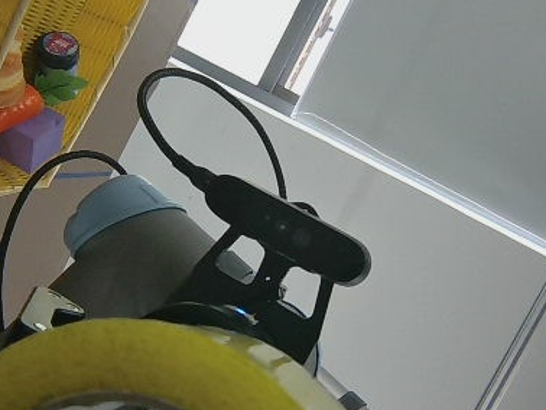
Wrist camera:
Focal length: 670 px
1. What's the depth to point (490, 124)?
Approximately 254.5 cm
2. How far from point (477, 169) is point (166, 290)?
Approximately 232.4 cm
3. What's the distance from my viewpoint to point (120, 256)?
Approximately 43.0 cm
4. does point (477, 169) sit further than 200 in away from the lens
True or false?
False
